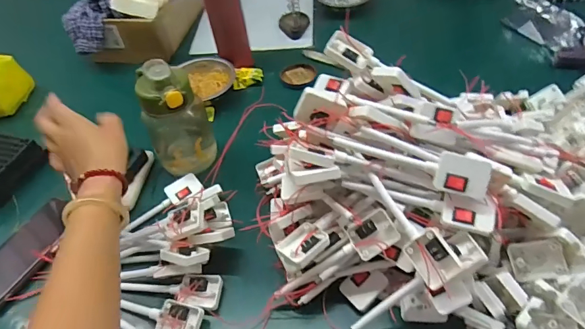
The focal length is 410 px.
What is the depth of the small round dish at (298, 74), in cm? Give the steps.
Edges: (280, 79), (317, 72)
Actual size ≈ 6.9 cm
Size in pixels = √((317 - 280)² + (79 - 72)²) = 38 px
Distance = focal length · actual size / size in pixels = 410 · 6.9 / 38 = 74.4 cm
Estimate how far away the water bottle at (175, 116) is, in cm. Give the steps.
Edges: (152, 59), (197, 173)
Actual size ≈ 17.2 cm
Size in pixels = √((197 - 152)² + (173 - 59)²) = 123 px
Distance = focal length · actual size / size in pixels = 410 · 17.2 / 123 = 57.3 cm
